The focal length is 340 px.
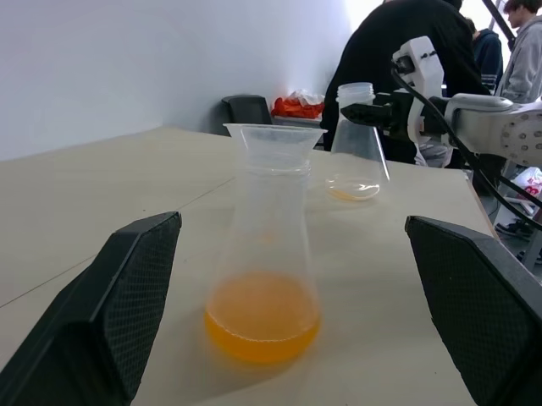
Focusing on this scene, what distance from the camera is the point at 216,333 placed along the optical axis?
0.755 ft

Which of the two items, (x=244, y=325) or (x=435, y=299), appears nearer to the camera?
(x=435, y=299)

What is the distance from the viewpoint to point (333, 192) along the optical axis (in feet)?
1.671

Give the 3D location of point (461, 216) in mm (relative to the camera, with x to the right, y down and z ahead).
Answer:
(276, 19, 479)

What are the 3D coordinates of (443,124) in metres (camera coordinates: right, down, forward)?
(0.180, -0.083, 0.344)

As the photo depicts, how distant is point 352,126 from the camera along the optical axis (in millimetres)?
436

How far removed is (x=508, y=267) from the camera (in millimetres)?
65

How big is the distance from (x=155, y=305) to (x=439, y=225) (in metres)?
0.073

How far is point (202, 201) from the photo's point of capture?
1.544 ft

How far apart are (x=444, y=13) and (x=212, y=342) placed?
1062mm

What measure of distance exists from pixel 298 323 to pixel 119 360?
189 millimetres

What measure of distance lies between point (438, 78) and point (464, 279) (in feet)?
1.248

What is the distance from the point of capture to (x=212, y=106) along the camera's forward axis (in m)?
0.984

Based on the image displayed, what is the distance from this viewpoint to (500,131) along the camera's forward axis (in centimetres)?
31.4

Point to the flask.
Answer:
[356,151]

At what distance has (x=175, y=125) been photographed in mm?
894

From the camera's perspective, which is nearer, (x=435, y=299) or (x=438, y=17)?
(x=435, y=299)

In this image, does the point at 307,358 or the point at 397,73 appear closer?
the point at 307,358
